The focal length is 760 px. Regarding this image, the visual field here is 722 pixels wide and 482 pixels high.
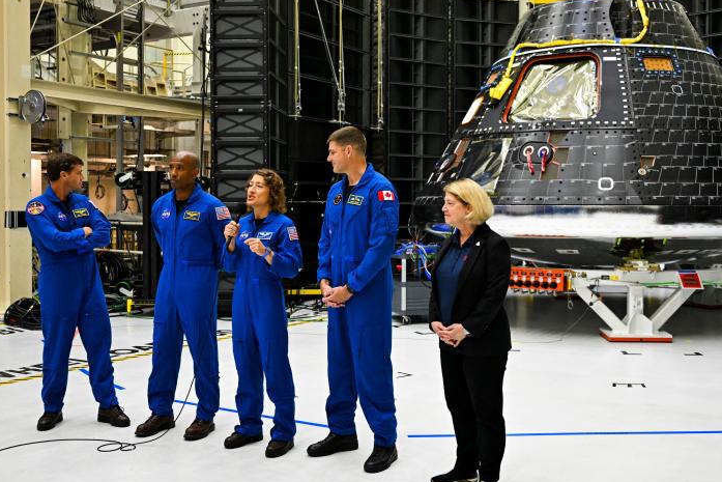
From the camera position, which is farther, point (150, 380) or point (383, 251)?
point (150, 380)

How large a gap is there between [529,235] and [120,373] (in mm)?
4398

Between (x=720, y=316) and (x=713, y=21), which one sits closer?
(x=720, y=316)

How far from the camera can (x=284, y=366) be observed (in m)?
4.59

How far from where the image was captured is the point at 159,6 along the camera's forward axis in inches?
662

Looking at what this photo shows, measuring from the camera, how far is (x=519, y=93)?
890cm

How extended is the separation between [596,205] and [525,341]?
1.80 m

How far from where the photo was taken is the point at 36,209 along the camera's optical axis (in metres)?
5.13

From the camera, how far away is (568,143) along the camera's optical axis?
325 inches

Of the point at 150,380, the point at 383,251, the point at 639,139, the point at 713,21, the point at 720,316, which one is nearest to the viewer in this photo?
the point at 383,251

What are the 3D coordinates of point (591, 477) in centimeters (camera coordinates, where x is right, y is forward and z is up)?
(129, 420, -132)

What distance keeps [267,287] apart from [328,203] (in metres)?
0.62

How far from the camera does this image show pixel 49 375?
5.25 metres

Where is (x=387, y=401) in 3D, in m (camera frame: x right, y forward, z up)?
(0.16, 4.34, -0.91)

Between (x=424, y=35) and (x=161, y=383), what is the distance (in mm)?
10648

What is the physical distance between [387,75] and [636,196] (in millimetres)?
7013

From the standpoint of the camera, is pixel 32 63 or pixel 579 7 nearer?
pixel 579 7

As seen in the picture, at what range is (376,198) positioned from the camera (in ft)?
14.1

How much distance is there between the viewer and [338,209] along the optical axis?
4447 mm

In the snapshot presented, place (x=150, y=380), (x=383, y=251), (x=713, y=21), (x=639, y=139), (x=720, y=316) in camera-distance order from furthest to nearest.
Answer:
(x=713, y=21) → (x=720, y=316) → (x=639, y=139) → (x=150, y=380) → (x=383, y=251)

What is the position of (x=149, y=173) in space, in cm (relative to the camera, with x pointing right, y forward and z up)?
(-294, 1077, 95)

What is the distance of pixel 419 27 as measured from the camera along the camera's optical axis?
555 inches

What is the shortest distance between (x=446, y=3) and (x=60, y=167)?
10.6 meters
